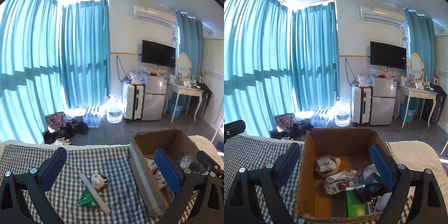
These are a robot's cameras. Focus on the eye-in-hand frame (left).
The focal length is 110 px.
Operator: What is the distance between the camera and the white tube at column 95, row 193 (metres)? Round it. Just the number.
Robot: 0.3
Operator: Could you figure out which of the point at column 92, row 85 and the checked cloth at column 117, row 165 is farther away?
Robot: point at column 92, row 85
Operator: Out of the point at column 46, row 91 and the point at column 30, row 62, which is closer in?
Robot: point at column 30, row 62
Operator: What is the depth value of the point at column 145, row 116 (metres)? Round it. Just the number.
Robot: 1.8
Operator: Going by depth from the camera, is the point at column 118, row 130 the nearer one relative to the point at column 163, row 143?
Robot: no
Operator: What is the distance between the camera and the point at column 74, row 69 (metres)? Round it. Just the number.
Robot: 1.8
